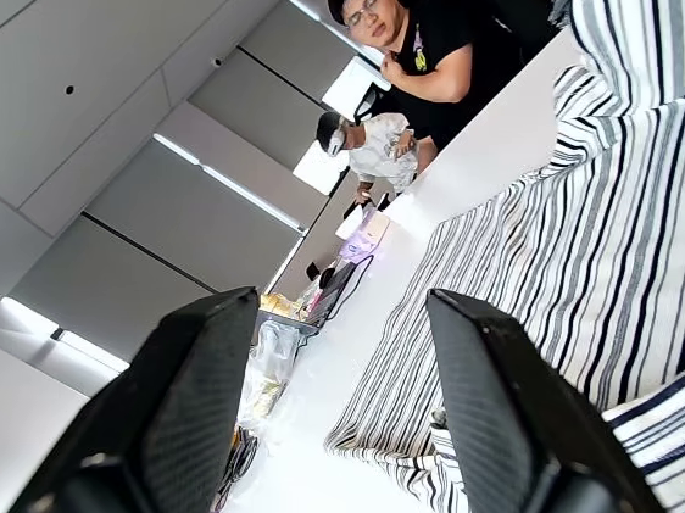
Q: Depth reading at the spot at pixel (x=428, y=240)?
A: 22.5 inches
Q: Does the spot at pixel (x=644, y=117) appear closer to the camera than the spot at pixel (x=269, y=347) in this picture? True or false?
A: True
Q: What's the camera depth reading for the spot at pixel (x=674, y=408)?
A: 4.5 inches
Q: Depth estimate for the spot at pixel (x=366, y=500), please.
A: 11.6 inches
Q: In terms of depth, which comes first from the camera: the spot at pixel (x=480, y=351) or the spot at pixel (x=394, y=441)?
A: The spot at pixel (x=480, y=351)
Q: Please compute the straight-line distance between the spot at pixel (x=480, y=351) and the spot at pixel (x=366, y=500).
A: 11.6 inches
